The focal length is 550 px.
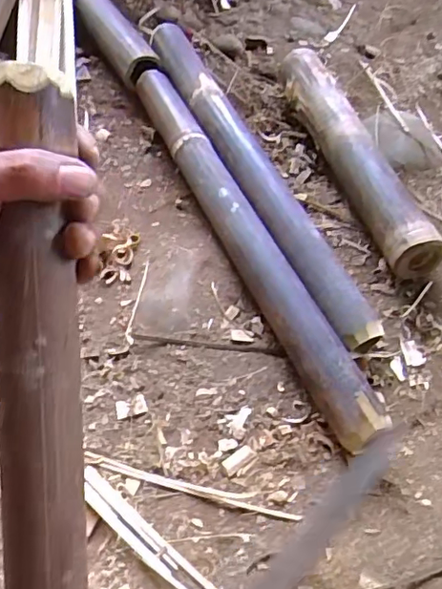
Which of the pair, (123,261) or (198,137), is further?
(198,137)

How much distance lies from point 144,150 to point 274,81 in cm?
24.1

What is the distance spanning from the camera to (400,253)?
0.591m

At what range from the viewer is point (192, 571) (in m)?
0.441

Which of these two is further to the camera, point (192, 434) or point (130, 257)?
point (130, 257)

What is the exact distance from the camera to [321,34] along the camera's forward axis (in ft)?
3.077

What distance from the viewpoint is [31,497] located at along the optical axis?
0.290m

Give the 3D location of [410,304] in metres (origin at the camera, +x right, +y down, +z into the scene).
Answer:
(0.211, 0.011, 0.608)

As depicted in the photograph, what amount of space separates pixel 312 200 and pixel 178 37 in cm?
35.0

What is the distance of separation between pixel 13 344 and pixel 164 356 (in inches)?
10.69

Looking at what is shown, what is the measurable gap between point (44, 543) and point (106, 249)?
14.85 inches

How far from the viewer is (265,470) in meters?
0.493

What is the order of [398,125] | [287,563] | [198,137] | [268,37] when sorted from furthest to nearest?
[268,37] → [398,125] → [198,137] → [287,563]

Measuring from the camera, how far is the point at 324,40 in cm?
92.7

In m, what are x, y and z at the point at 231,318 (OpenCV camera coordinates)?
(0.011, 0.025, 0.584)

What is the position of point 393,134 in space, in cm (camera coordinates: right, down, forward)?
(23.9, -22.1, 75.9)

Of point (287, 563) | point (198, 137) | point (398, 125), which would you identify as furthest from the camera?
point (398, 125)

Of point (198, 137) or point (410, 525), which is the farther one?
point (198, 137)

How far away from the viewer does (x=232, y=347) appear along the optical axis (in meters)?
0.563

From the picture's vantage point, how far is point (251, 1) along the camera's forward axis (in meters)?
0.979

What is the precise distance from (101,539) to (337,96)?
601 millimetres

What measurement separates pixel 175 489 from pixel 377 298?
30.4 cm

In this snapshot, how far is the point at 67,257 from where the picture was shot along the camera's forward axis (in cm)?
28.9
